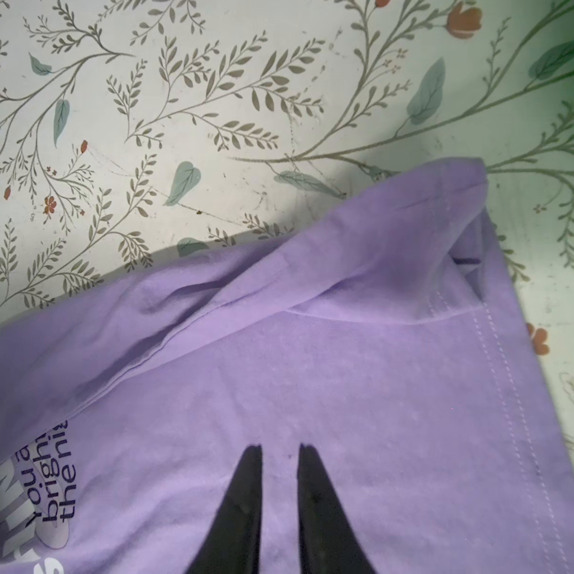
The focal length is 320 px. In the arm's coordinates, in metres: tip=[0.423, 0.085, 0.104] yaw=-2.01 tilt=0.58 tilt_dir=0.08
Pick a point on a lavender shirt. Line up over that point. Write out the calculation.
Lavender shirt: pixel (343, 337)
Spot straight below the gripper: (328, 380)
Offset right in the picture ≈ 0.009 m
Offset up in the picture ≈ 0.023 m
Picture right, in the arm's axes = (cos(yaw), sin(yaw)) = (cos(-2.01), sin(-2.01)) = (-0.425, -0.905)
Picture up, in the arm's axes = (-sin(yaw), cos(yaw)) = (0.905, -0.425)
Move = offset right × picture right + offset up × picture up = 0.009 × (-0.425, -0.905) + 0.023 × (0.905, -0.425) = (0.017, -0.018) m
New position = tip + move = (0.423, 0.085) + (0.017, -0.018) = (0.440, 0.067) m
Distance to move = √(0.017² + (-0.018)²) = 0.025 m
Lined up before moving (within 0.02 m)? 0.025 ≥ 0.02, so no
